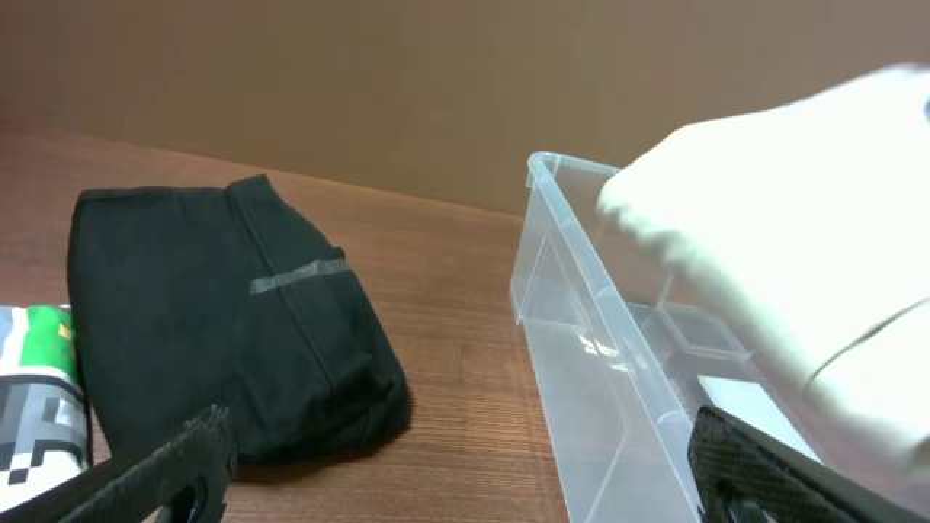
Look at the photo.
### how far from the container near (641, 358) are the gripper tips right now
Give it in cm. Use a full sentence.
The container lies roughly 13 cm from the fingertips.

### left or right for the black garment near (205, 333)
Use a full sentence.
Relative to the gripper, the black garment is on the left.

### Range to the black garment? Give it in cm. Use a full sentence.
Judging by eye, the black garment is 28 cm from the camera.

